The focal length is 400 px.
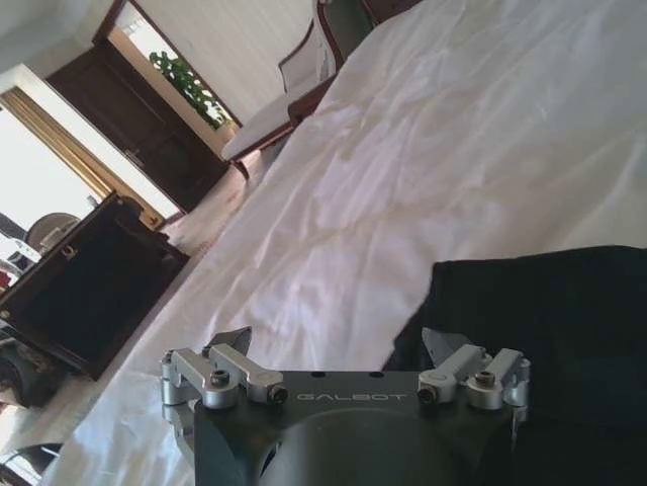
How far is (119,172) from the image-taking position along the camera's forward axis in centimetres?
460.9

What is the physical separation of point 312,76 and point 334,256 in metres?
3.29

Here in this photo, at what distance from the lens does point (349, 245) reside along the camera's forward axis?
47.4 centimetres

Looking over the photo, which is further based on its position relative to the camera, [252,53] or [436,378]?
[252,53]

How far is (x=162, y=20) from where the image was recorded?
3.91 meters

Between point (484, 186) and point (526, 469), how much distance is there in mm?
261

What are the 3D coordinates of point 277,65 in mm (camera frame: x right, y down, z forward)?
(-404, -1769, 3830)

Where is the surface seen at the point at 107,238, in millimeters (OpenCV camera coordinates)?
(-1710, -72, 3185)

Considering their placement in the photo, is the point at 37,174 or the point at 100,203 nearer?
the point at 100,203

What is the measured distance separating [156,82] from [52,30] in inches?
42.90

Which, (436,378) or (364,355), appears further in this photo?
(364,355)

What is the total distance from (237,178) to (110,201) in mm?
1660

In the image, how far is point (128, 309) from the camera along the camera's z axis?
3166mm

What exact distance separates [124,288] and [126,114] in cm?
227.1

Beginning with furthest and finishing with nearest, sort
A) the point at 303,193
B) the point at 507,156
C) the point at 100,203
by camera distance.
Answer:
1. the point at 100,203
2. the point at 303,193
3. the point at 507,156

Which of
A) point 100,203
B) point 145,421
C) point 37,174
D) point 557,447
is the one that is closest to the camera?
point 557,447

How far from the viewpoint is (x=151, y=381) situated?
552 mm

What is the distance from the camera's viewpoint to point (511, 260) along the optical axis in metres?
0.31

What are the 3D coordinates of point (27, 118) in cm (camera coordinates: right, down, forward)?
(-314.9, -138.9, 423.5)

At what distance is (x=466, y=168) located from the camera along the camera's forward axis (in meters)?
0.44

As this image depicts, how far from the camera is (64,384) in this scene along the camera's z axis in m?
3.18

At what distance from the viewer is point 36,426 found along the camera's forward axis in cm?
289.3

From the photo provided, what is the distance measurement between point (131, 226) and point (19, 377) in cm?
138.8
